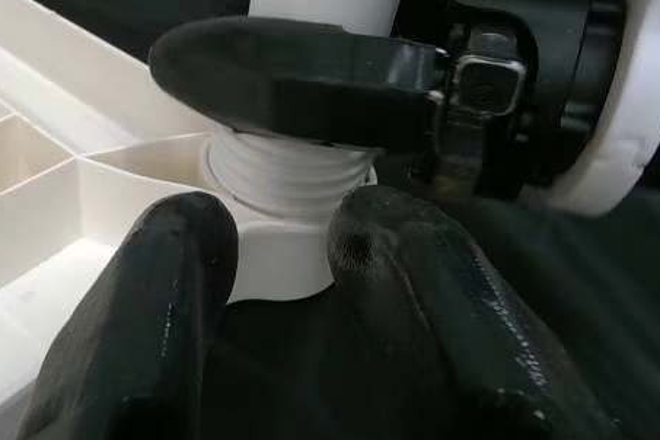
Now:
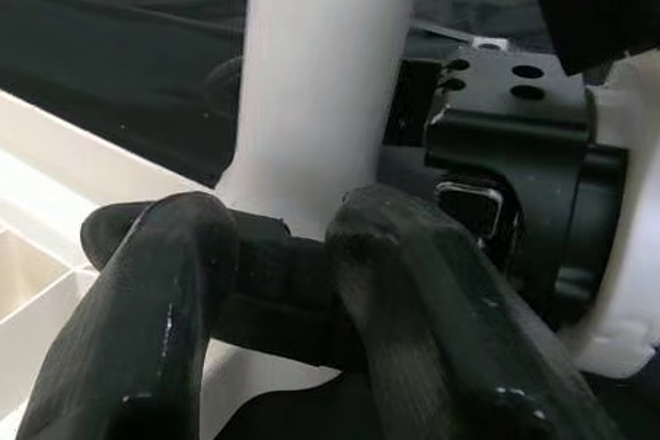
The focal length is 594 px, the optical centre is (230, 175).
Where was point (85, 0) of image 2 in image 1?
out of view
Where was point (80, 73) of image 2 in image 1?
out of view
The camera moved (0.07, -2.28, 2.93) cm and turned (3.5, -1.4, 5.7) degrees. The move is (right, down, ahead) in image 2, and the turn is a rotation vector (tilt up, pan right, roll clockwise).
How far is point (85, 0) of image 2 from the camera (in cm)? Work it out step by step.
Same point in image 1: out of view, so can't triangulate
Depth ≈ 43.6 cm
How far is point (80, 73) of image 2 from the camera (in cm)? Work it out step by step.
Same point in image 1: out of view, so can't triangulate
Depth ≈ 34.2 cm
